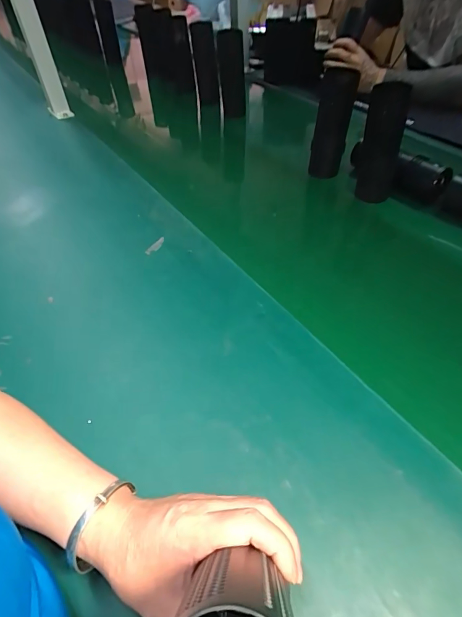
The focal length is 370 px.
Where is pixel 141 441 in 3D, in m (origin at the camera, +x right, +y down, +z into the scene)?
(-0.085, 0.126, 0.354)

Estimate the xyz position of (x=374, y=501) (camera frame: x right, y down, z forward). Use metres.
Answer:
(0.120, 0.161, 0.311)

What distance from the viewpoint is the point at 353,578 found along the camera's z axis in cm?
27.4

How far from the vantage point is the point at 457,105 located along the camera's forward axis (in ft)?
2.794

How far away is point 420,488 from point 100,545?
256 mm

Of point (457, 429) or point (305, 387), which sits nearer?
point (305, 387)

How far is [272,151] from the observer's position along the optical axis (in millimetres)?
1427

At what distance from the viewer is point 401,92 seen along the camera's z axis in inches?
22.32

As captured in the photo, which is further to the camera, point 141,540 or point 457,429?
point 457,429

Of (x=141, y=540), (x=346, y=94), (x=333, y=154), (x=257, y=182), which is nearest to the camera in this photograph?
(x=141, y=540)

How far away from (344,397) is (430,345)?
1.707ft

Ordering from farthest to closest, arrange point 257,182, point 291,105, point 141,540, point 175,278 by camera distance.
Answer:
point 257,182 → point 291,105 → point 175,278 → point 141,540

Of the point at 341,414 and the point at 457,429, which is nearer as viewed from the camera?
the point at 341,414

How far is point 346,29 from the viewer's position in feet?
3.069

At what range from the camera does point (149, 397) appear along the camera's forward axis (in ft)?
1.294

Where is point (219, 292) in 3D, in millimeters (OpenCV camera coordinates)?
(-15, -21, 494)

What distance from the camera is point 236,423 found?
35.6 centimetres

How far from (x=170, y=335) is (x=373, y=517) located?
28.2 cm

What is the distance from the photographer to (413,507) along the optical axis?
307mm

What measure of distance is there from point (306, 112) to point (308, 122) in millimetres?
30

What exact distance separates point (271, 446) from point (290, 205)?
1.454m

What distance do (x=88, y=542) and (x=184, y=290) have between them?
326 millimetres

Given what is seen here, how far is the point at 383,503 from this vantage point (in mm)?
310
